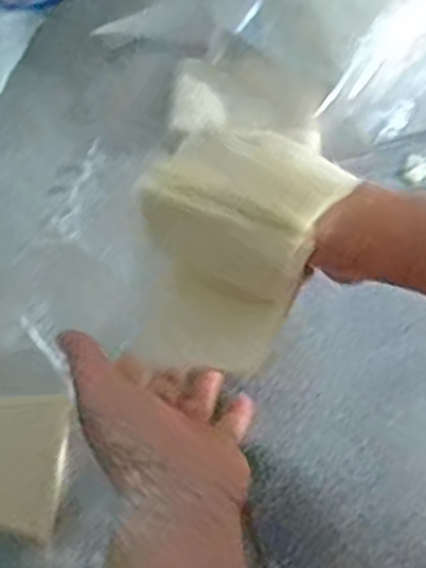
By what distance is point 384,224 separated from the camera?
1.263 ft

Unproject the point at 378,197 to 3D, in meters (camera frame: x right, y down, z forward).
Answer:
(0.077, -0.040, 0.383)

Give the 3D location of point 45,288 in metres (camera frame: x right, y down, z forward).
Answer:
(-0.120, 0.004, 0.577)

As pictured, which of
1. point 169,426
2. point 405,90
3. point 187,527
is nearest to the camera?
point 187,527

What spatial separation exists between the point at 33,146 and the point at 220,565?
0.383 metres

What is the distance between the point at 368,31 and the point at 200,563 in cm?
39.7

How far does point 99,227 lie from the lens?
58.8 cm

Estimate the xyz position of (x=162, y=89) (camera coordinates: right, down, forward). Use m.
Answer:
(-0.038, -0.144, 0.611)

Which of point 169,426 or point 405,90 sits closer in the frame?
point 169,426

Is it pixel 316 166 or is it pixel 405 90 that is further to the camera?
pixel 405 90

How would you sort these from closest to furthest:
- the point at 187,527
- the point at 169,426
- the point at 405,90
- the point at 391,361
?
1. the point at 187,527
2. the point at 169,426
3. the point at 391,361
4. the point at 405,90

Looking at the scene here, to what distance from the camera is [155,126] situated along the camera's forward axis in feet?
1.974

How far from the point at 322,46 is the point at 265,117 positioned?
63mm

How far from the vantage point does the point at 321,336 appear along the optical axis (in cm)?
54.7

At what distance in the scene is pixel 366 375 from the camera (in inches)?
21.25

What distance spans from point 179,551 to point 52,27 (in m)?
0.468

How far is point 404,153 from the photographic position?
606 millimetres

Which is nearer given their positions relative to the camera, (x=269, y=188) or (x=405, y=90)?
(x=269, y=188)

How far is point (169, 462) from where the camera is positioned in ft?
1.201

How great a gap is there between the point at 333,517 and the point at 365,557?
0.099 ft

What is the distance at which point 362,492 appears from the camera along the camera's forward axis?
0.514 meters

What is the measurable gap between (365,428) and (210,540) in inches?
8.01

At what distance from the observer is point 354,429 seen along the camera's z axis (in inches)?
20.80
